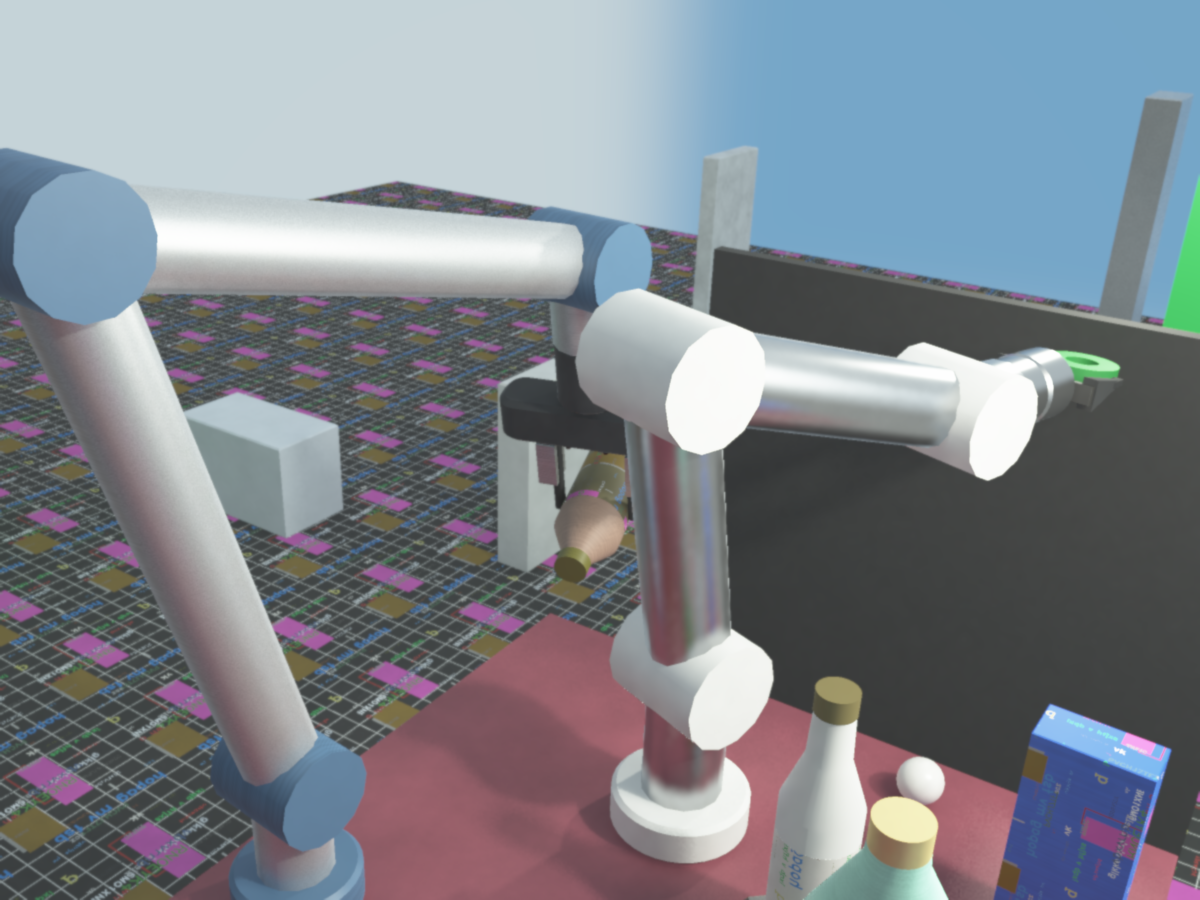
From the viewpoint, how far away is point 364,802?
0.978 meters

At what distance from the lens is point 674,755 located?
0.912 metres

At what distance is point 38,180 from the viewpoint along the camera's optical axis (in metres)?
0.539

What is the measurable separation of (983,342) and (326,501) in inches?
79.23

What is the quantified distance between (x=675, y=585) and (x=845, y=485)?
627mm

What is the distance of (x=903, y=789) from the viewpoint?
3.251 feet

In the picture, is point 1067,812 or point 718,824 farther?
point 718,824

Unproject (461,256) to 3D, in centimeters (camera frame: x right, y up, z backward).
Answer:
(-9.2, 12.9, -76.9)

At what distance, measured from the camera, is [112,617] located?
8.164 feet

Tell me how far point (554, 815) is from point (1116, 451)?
27.73 inches

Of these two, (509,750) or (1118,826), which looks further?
(509,750)

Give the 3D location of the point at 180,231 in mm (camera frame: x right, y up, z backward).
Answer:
(-221, 115, -608)

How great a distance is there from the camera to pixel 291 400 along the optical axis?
366.3cm

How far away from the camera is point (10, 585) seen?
259.1cm

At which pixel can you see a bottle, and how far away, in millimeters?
(591, 516), 1018 millimeters

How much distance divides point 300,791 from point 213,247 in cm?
37.8

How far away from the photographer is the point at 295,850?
2.707ft
